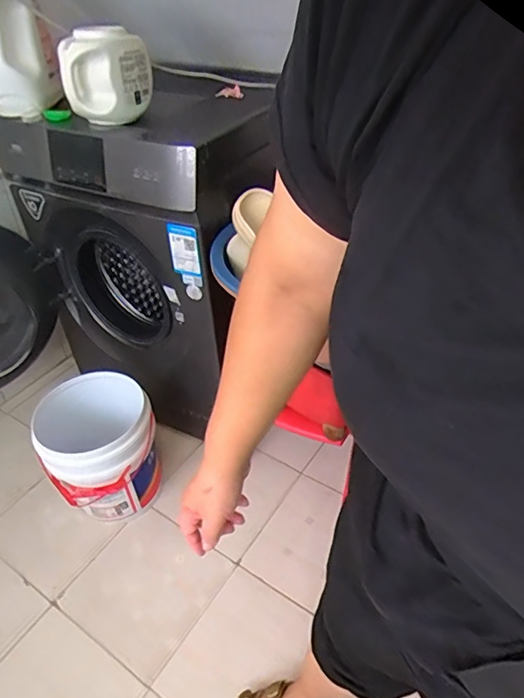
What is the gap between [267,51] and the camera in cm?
131.5

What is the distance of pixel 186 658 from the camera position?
3.475 feet

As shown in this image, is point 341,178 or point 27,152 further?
point 27,152

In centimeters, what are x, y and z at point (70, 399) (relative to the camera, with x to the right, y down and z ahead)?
(-45.6, 12.0, 120.7)

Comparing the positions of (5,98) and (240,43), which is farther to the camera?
(240,43)

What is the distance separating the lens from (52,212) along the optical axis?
119.5cm

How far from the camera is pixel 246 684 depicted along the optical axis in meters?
1.023

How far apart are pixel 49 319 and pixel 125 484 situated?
52.3 centimetres

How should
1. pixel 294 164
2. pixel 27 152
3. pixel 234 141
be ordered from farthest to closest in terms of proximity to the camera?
1. pixel 27 152
2. pixel 234 141
3. pixel 294 164

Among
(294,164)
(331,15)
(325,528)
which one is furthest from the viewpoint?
(325,528)

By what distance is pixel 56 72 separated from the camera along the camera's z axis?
113.2 centimetres

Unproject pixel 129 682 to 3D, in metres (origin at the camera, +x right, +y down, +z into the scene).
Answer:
(-0.269, 0.675, 1.024)

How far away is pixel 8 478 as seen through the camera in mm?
1425

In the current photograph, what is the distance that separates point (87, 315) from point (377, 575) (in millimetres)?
1192

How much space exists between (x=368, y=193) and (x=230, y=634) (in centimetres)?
111.3

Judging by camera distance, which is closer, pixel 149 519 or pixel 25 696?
pixel 25 696

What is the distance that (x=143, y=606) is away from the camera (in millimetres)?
1147

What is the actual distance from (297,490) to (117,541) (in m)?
0.472

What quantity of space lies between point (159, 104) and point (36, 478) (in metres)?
1.038

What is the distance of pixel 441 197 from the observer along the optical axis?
20.2cm

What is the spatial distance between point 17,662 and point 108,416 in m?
0.544

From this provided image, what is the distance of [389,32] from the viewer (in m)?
0.213

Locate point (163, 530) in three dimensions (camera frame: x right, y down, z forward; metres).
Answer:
(-0.252, 0.462, 1.288)
